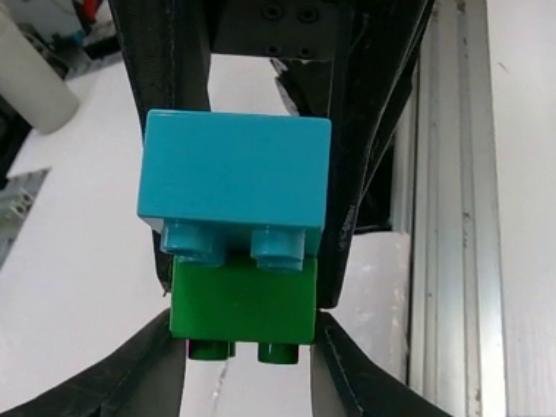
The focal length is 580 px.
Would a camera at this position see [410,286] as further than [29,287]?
No

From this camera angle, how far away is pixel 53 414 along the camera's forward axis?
7.8 centimetres

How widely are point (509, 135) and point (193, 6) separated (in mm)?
416

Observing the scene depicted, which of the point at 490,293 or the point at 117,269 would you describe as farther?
the point at 117,269

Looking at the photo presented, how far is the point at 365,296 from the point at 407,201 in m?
0.098

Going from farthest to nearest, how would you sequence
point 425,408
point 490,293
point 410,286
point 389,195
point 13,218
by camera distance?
point 13,218 → point 389,195 → point 410,286 → point 490,293 → point 425,408

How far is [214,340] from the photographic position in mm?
127

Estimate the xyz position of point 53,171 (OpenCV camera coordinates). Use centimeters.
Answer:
(-30.8, -5.0, 78.6)

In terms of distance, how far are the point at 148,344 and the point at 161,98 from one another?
0.173 ft

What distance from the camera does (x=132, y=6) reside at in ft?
0.397

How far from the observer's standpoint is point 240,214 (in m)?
0.095

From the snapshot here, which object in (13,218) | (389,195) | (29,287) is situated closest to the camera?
(389,195)

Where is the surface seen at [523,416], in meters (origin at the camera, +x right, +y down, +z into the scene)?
(0.152, 0.128, 0.347)

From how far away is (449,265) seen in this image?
440 mm

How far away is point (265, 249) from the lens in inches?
3.83

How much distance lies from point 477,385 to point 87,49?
2.899 ft

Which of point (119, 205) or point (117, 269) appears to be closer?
point (117, 269)

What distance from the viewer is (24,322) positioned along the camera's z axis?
0.612m

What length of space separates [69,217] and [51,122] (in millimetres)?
218

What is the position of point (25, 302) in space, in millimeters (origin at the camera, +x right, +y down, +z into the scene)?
(-284, 105, 633)

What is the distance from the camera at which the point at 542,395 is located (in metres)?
0.349

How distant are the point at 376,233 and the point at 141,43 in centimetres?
37.3

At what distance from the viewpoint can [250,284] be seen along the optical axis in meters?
0.125
